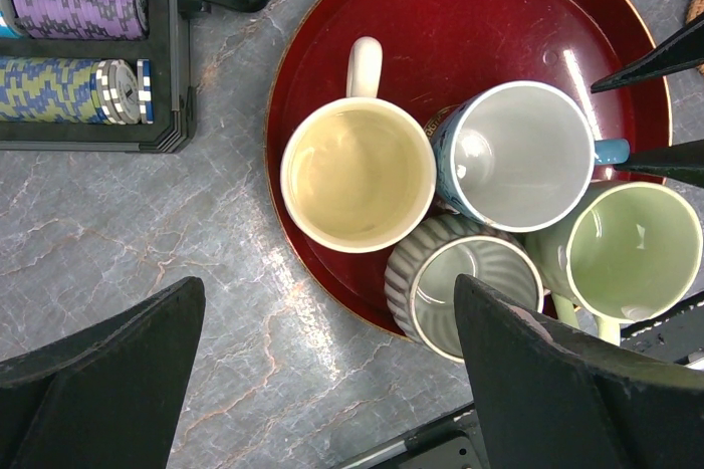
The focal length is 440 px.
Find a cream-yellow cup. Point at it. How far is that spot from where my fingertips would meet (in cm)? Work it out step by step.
Where the fingertips would meet: pixel (326, 283), depth ≈ 14.9 cm
Cream-yellow cup: pixel (359, 160), depth ≈ 31.7 cm
Ahead = object depth − fingertip depth = 31.7 − 14.9 = 16.8 cm
Right of the fingertips ≈ 2.2 cm
Down from the fingertips ≈ -6.9 cm
Distance = √(ahead² + right² + down²) = √(16.8² + 2.2² + (-6.9)²) = 18.3 cm
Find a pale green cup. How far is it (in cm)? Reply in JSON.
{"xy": [617, 257], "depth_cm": 31.6}
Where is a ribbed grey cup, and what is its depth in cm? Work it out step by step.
Pixel: (492, 253)
Opposite edges: (396, 321), (518, 243)
Apparent size = √((518 − 396)² + (321 − 243)²) = 145 px
True size ≈ 9.3 cm
Distance from the camera = focal length × true size ÷ apparent size = 440 × 9.3 ÷ 145 = 28.2 cm
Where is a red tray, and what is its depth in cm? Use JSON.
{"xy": [468, 37], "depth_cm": 32.7}
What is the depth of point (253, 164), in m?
0.34
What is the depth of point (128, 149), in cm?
28.1
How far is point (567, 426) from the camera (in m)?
0.08
